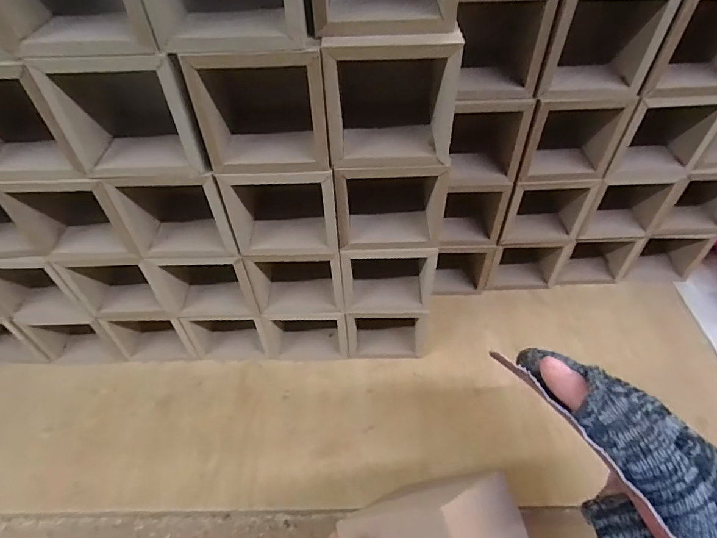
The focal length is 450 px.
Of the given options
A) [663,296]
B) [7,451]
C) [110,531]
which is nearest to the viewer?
[110,531]

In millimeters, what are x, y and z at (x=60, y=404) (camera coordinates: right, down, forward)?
(-231, 105, 348)

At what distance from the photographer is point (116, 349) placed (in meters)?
0.359

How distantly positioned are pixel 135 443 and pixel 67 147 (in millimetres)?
212

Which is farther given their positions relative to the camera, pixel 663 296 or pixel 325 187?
pixel 663 296

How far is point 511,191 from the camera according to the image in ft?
1.064

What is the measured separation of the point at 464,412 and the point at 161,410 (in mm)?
227

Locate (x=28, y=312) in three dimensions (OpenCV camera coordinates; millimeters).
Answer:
(-246, 33, 335)

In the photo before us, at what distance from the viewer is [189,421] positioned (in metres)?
0.332

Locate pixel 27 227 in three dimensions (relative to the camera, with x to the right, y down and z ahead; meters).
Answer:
(-0.197, -0.024, 0.267)

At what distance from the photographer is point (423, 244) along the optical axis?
277 mm

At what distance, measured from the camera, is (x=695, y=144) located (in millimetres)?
308

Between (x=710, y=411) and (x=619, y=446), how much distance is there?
0.216 metres

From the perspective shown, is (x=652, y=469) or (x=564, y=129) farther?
(x=564, y=129)

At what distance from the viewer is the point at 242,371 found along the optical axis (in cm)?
36.2

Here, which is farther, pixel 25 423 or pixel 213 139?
pixel 25 423

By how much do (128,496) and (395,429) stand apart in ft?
0.611

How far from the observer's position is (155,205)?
289 millimetres

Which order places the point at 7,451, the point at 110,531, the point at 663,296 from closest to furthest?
the point at 110,531, the point at 7,451, the point at 663,296

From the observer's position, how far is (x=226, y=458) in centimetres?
31.5

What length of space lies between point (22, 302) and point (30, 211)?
0.102m

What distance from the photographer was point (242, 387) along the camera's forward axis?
1.157 ft

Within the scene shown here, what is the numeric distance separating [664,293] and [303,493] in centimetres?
34.9
